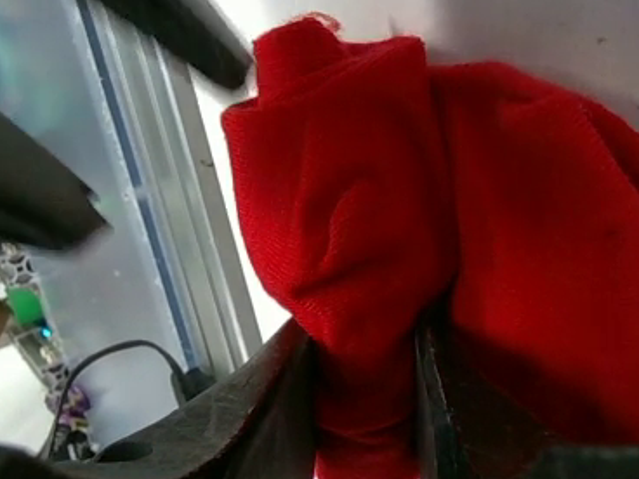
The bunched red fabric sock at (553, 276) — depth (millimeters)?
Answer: 102
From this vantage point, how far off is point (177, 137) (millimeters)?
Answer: 254
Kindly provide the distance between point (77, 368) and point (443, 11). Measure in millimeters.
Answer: 614
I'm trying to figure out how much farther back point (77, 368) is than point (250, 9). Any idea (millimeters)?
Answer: 479
